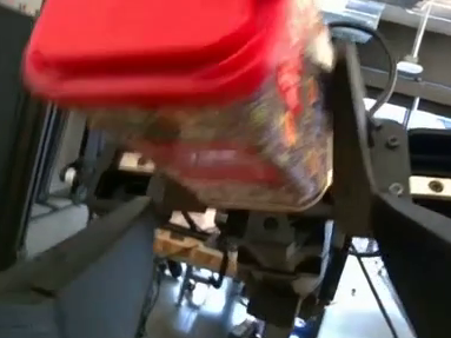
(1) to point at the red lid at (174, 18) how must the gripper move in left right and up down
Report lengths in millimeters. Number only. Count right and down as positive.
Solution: [-19, -54]
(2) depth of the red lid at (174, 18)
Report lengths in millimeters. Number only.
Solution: 56
